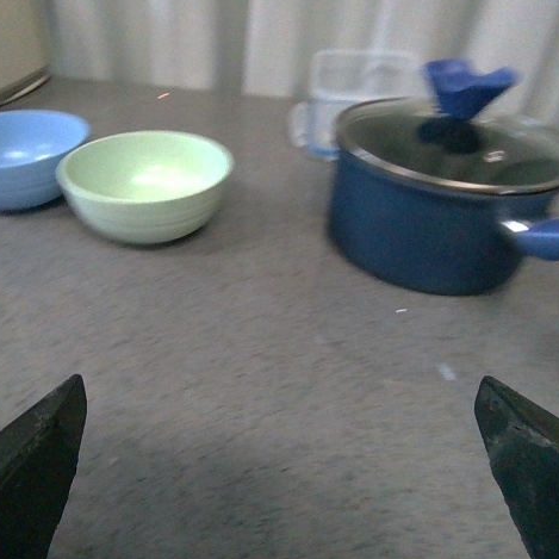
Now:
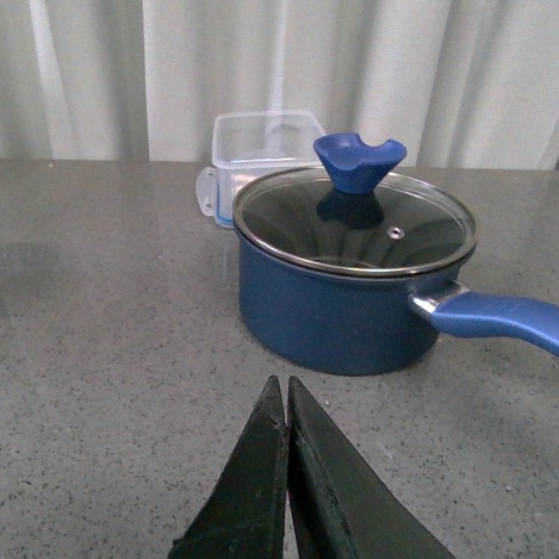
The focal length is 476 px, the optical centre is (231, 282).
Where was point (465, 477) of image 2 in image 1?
[530, 387]
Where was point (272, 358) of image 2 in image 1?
[353, 270]
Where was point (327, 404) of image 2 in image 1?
[402, 312]
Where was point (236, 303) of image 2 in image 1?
[322, 222]
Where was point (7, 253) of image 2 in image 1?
hidden
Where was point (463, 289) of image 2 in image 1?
[555, 217]
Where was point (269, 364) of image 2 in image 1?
[350, 274]
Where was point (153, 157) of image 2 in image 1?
[248, 91]
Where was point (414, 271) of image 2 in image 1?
[511, 190]
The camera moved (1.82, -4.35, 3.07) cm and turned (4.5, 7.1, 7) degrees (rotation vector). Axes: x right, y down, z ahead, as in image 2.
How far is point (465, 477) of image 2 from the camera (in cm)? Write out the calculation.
In image 1: (530, 387)
Lens distortion: small
With the camera's turn undone = (530, 387) rotated by (-4.5, -7.1, -7) degrees = (469, 386)
Parallax in y = 386 - 477 = -91 px
Pixels from centre = 386 - 282 = 104 px
Depth = (focal length * move down - pixels from centre * move ahead) / parallax = (476 * (-4.35) - 104 * 3.07) / (-91) = (-2070.6 - 319.28) / (-91) = -2389.88 / (-91) = 26.3 cm
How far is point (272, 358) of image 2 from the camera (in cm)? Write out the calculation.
In image 1: (353, 270)
Lens distortion: small
With the camera's turn undone = (353, 270) rotated by (-4.5, -7.1, -7) degrees = (292, 296)
Parallax in y = 296 - 358 = -62 px
Pixels from centre = 296 - 282 = 14 px
Depth = (focal length * move down - pixels from centre * move ahead) / parallax = (476 * (-4.35) - 14 * 3.07) / (-62) = (-2070.6 - 42.98) / (-62) = -2113.58 / (-62) = 34.1 cm
